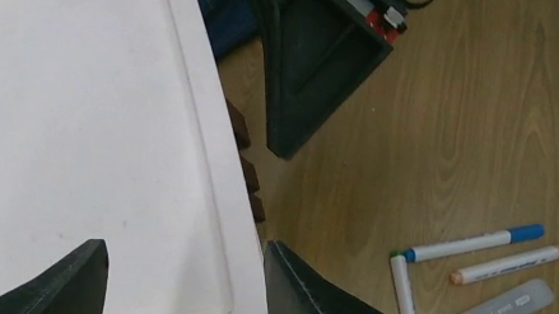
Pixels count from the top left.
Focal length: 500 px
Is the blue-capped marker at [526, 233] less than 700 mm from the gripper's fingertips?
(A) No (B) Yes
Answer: B
